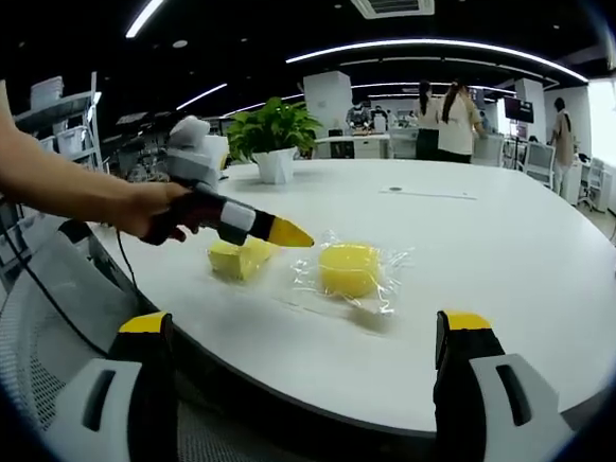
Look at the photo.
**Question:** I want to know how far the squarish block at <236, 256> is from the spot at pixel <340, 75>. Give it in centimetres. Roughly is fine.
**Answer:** My estimate is 602 cm.

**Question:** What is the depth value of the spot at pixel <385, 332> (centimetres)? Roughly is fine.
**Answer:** Estimated at 20 cm.

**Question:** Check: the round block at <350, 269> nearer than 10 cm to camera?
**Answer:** no

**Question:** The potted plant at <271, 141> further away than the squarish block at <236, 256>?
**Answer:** yes

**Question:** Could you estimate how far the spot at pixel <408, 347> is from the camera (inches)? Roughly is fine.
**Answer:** 7 in.

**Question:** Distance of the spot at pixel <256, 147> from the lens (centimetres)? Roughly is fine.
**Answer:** I'd say 76 cm.

